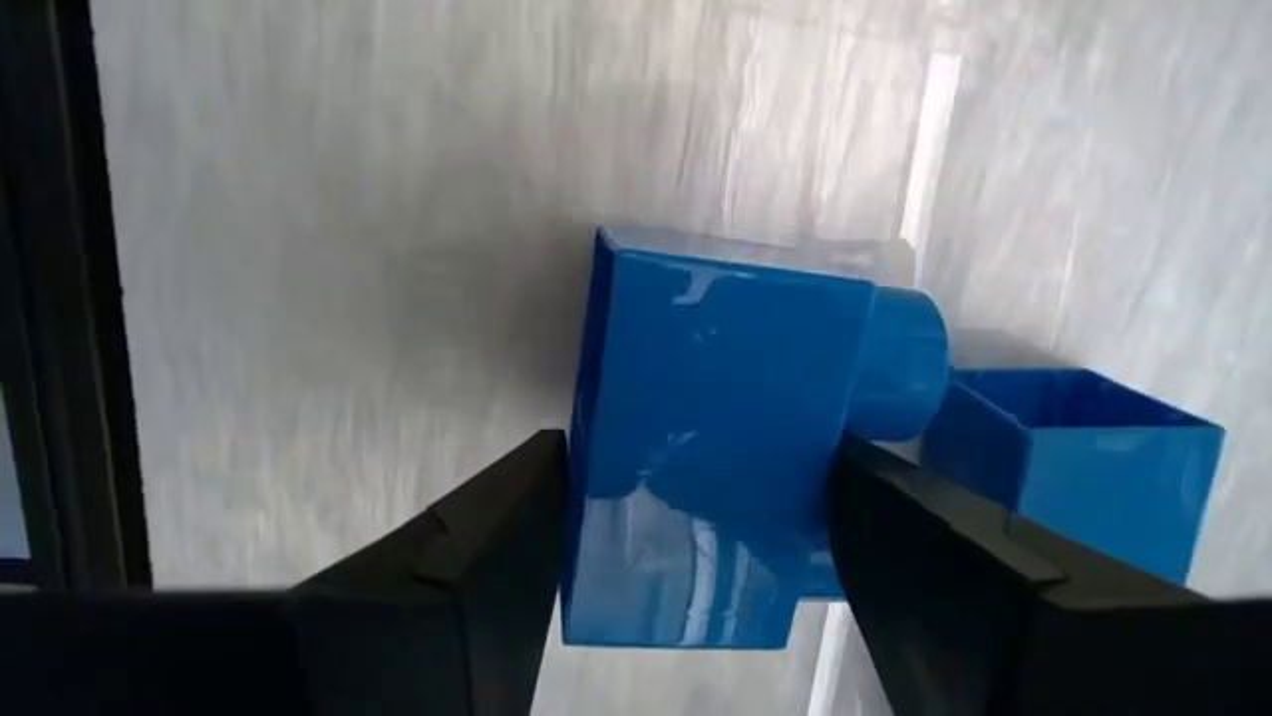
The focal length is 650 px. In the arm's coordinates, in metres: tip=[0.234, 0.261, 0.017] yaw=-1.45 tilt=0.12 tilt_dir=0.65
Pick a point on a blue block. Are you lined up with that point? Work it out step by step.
Blue block: at (595, 496)
Where the gripper would land: (696, 464)
Error right in the picture ~ -0.016 m
Error up in the picture ~ 0.004 m
Picture right, in the arm's axes = (cos(yaw), sin(yaw)) = (cos(-1.45), sin(-1.45)) = (0.121, -0.993)
Picture up, in the arm's axes = (-sin(yaw), cos(yaw)) = (0.993, 0.121)
Move = error right * picture right + error up * picture up = -0.016 * (0.121, -0.993) + 0.004 * (0.993, 0.121) = (0.002, 0.016) m
Target = tip + move = (0.234, 0.261) + (0.002, 0.016) = (0.236, 0.277) m
Length of the move = sqrt(0.002**2 + 0.016**2) = 0.016 m
Lined up (within 0.02 m)? 0.016 < 0.02, so yes
